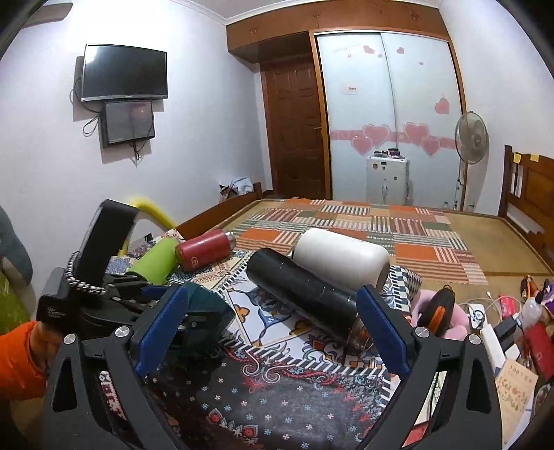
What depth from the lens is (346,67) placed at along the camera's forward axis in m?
1.57

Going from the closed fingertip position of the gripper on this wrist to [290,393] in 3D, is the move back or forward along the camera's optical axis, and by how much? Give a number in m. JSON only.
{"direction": "forward", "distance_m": 0.036}

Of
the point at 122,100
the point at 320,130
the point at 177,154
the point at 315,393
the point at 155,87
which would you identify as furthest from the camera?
the point at 320,130

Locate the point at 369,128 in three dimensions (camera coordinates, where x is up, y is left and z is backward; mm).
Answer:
(986, -959, -1761)

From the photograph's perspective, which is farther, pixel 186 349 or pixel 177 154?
pixel 177 154

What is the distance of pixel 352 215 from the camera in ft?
3.62

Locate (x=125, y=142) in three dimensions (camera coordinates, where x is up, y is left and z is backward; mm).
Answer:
(558, 931, -1063)

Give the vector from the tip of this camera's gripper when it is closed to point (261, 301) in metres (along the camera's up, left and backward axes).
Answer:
(-0.072, 0.015, -0.180)

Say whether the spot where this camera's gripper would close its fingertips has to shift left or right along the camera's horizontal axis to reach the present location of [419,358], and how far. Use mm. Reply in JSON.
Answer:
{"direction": "right", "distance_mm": 50}

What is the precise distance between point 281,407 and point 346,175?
2.17 metres

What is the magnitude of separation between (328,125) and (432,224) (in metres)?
1.47

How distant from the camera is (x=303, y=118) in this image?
251.9cm

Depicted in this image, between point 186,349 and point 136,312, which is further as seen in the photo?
point 186,349

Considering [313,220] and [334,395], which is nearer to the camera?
[334,395]

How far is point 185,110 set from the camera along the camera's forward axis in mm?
1548

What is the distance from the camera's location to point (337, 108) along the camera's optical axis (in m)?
1.81

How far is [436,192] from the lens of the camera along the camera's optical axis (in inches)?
65.09

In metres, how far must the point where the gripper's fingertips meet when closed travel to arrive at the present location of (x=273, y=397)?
0.13

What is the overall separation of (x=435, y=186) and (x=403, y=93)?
0.96 meters

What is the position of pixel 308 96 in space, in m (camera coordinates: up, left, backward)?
(1.725, -0.490, -2.354)

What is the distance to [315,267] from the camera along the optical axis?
0.29m

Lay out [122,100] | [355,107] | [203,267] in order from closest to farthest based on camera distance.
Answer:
[203,267]
[122,100]
[355,107]

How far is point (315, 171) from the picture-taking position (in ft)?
8.96

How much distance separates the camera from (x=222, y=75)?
6.234 ft

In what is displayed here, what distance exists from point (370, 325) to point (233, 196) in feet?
6.80

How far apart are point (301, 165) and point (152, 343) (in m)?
2.91

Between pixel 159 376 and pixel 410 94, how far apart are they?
2405 mm
